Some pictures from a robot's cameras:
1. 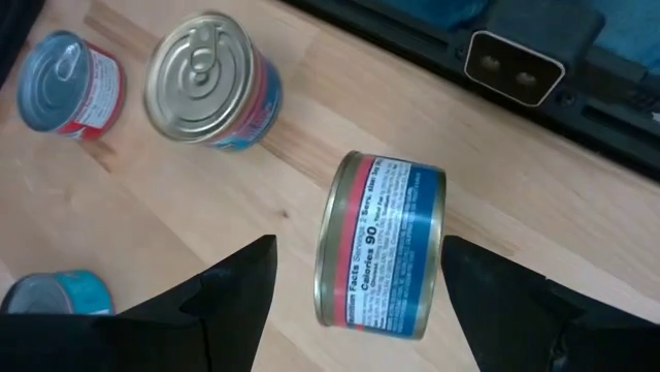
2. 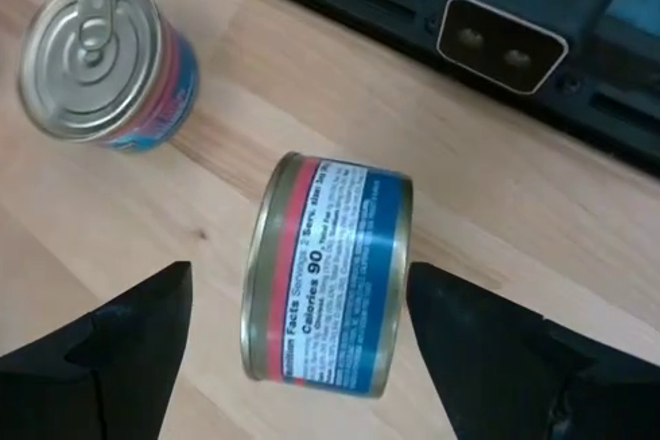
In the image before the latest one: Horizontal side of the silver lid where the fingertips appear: right
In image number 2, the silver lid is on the left.
